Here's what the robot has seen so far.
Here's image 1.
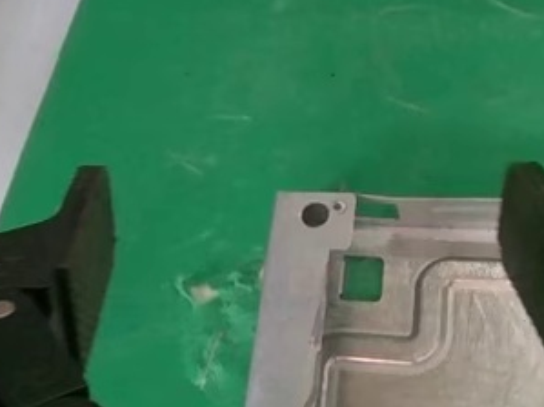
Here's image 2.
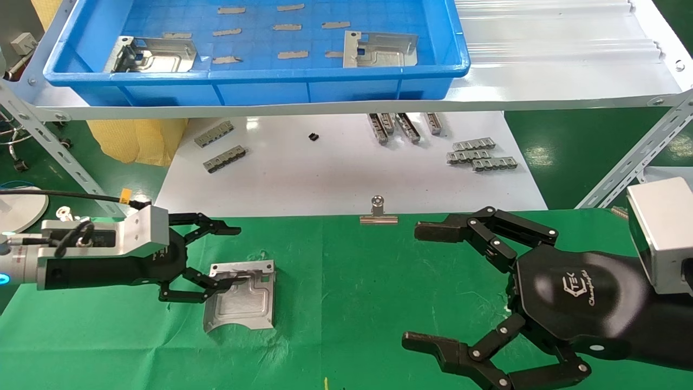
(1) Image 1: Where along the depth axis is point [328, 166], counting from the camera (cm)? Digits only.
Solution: 27.4
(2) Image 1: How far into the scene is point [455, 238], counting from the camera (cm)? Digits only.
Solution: 24.6
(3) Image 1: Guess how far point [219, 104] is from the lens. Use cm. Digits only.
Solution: 29.6
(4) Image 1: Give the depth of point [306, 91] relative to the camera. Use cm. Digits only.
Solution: 29.1
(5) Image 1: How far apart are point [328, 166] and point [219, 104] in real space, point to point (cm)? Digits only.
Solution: 5.2
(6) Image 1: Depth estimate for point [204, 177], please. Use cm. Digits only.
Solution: 28.2
